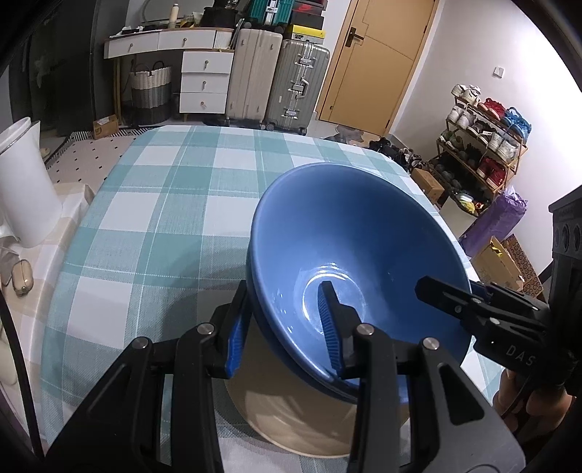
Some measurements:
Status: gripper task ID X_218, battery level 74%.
- How far does the camera sit from the beige plate seen at [306, 411]?
- 16.8 centimeters.
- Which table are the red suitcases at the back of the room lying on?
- The suitcases at the back are not red or lying on a table; they are grey and standing upright on the floor.
- Can you measure the beige plate seen at [306, 411] to the surface at [413, 317]?
- 14.2 centimeters.
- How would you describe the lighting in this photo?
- Bright and even
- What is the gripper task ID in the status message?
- The gripper task ID is X_218.
- What depth does the camera see the surface at [413, 317] at?
- 18.0 centimeters.
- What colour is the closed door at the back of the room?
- The door is a light wood brown.
